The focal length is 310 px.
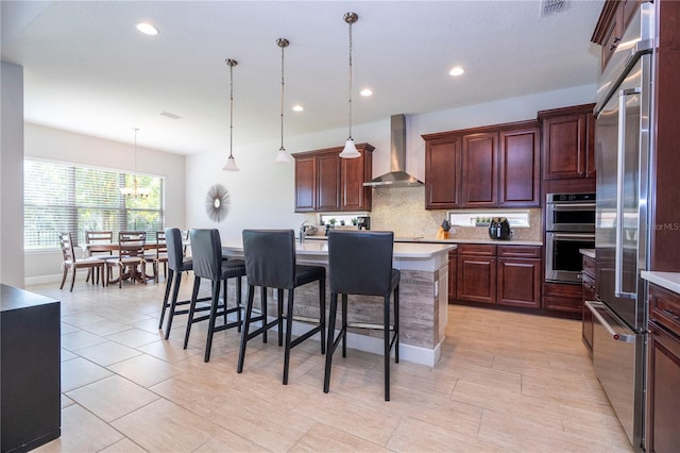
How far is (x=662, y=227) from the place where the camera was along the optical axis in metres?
1.38

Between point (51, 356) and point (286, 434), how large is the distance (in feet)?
3.93

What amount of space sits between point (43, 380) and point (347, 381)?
1.63 m

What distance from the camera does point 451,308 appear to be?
3.98m

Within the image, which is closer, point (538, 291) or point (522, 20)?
point (522, 20)

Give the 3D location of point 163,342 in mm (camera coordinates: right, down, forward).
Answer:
(-1575, 1036, 2775)

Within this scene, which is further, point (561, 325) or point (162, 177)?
point (162, 177)

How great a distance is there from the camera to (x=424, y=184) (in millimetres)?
4695

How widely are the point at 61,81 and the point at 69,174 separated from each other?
2.84 meters

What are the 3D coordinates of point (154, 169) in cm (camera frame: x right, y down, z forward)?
(-426, -131, 717)

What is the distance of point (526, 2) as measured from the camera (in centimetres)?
236

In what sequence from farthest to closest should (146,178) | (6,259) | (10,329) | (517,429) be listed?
(146,178) > (6,259) > (517,429) > (10,329)

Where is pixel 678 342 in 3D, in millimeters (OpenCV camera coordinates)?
(1243, 427, 1145)

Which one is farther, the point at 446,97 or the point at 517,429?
the point at 446,97

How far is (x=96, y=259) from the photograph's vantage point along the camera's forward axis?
5.26 meters

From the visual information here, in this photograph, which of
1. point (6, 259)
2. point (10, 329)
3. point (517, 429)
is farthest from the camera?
point (6, 259)

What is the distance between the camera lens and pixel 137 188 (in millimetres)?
6492

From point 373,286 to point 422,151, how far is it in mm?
3437

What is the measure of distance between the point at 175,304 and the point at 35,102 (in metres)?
3.96

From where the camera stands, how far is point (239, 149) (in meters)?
6.88

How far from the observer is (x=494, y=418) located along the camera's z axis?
172 cm

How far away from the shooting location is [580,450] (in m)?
1.48

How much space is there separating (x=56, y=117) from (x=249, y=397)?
18.9ft
